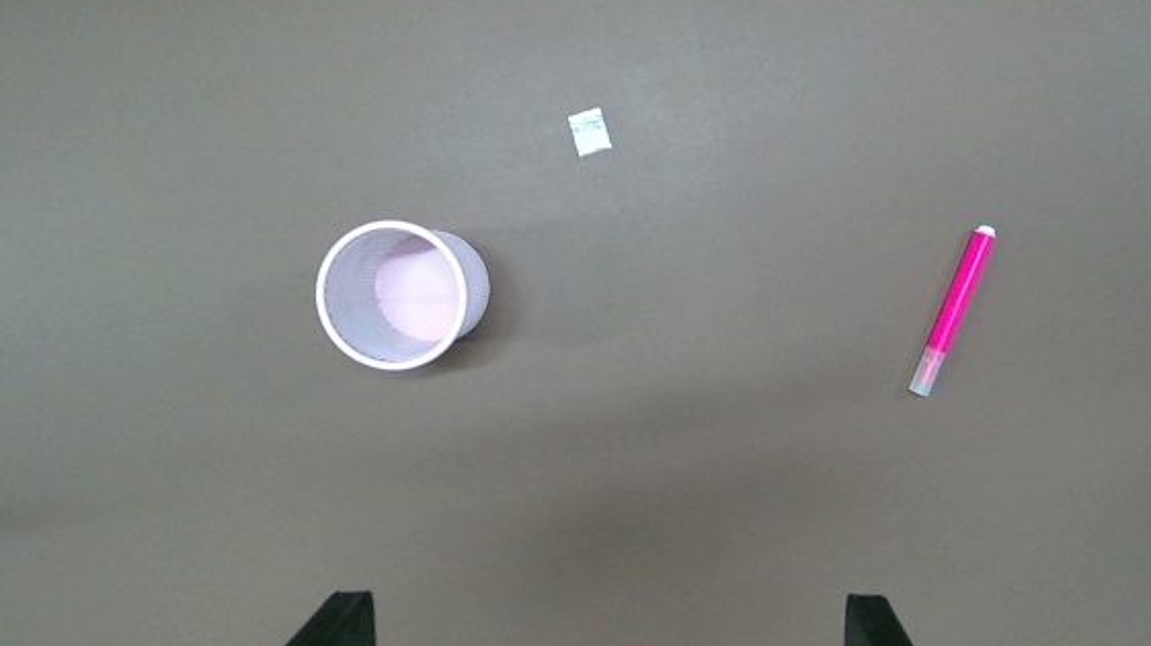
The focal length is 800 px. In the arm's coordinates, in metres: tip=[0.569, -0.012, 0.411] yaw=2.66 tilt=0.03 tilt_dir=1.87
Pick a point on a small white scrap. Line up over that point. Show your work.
Small white scrap: pixel (585, 124)
Spot straight below the gripper: (635, 334)
Gap right in the picture ≈ -0.032 m
Gap up in the picture ≈ 0.149 m
Picture right, in the arm's axes = (cos(yaw), sin(yaw)) = (cos(2.66), sin(2.66)) = (-0.886, 0.463)
Picture up, in the arm's axes = (-sin(yaw), cos(yaw)) = (-0.463, -0.886)
Move = gap right × picture right + gap up × picture up = -0.032 × (-0.886, 0.463) + 0.149 × (-0.463, -0.886) = (-0.041, -0.147) m
Goal = tip + move = (0.569, -0.012) + (-0.041, -0.147) = (0.528, -0.159) m
Distance to move = √((-0.041)² + (-0.147)²) = 0.153 m
Lined up before moving (within 0.02 m)? 0.153 ≥ 0.02, so no
